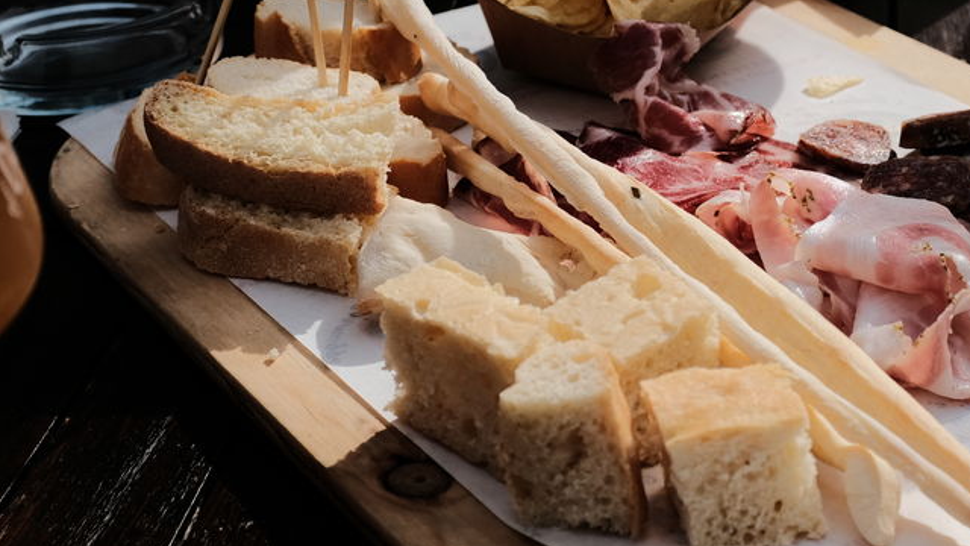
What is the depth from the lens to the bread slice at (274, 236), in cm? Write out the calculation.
Opposite edges: (177, 228), (359, 258)
Real size across the view: about 6.1 cm
Size in pixels = sqrt((359 - 177)^2 + (258 - 228)^2) = 184 px
Focal length: about 2390 px
Depth = focal length * real size / size in pixels = 2390 * 6.1 / 184 = 79.2 cm
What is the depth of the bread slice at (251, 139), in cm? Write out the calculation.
Opposite edges: (140, 123), (394, 149)
Real size across the view: about 8.6 cm
Size in pixels = sqrt((394 - 140)^2 + (149 - 123)^2) = 255 px
Depth = focal length * real size / size in pixels = 2390 * 8.6 / 255 = 80.6 cm
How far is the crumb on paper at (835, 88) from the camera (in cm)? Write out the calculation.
Opposite edges: (804, 88), (859, 83)
Real size across the view: about 2.1 cm
Size in pixels = sqrt((859 - 804)^2 + (88 - 83)^2) = 55 px
Depth = focal length * real size / size in pixels = 2390 * 2.1 / 55 = 91.3 cm
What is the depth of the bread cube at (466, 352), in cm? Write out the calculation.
Opposite edges: (378, 288), (530, 355)
Real size across the view: about 4.9 cm
Size in pixels = sqrt((530 - 378)^2 + (355 - 288)^2) = 166 px
Depth = focal length * real size / size in pixels = 2390 * 4.9 / 166 = 70.5 cm
